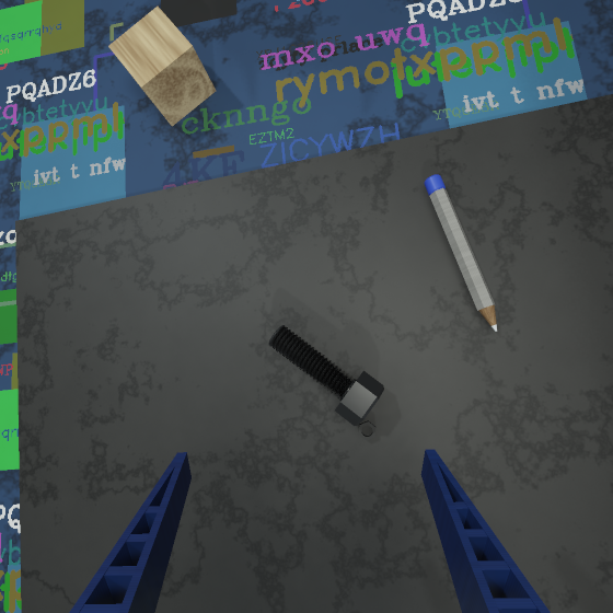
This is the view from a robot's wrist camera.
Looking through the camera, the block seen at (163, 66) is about 10.1 inches away.
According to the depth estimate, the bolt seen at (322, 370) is 9.1 inches from the camera.
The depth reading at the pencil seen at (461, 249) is 9.5 inches.
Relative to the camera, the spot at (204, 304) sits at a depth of 10.6 inches.
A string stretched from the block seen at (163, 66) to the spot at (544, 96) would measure 9.7 inches.
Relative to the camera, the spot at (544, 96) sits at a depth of 10.3 inches.
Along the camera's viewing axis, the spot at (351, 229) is 10.4 inches out.
